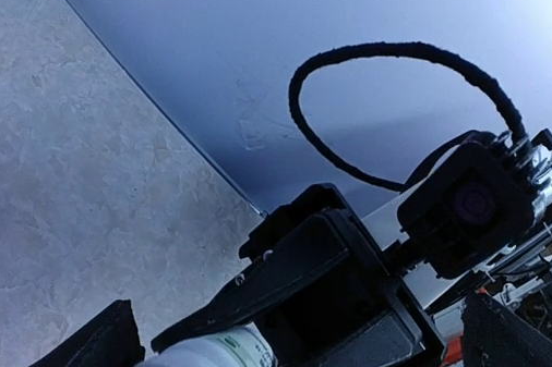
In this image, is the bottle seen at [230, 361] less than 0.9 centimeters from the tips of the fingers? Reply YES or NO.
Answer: NO.
